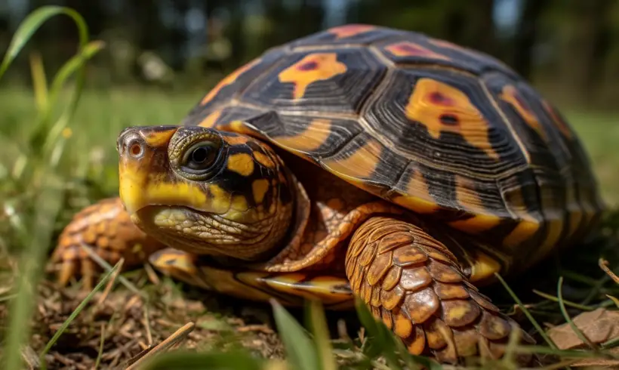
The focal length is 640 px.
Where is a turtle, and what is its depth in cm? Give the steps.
Position in the image: (354, 186)
Edge pixels: (75, 216), (595, 182)
Span in the image = √((595 − 75)² + (216 − 182)²) = 521 px
Physical span ≈ 13.5 cm
Distance from the camera = focal length × physical span / span in the image = 640 × 13.5 / 521 = 16.6 cm
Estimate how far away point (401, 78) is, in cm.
17.9
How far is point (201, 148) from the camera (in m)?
0.14
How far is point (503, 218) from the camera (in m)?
0.16
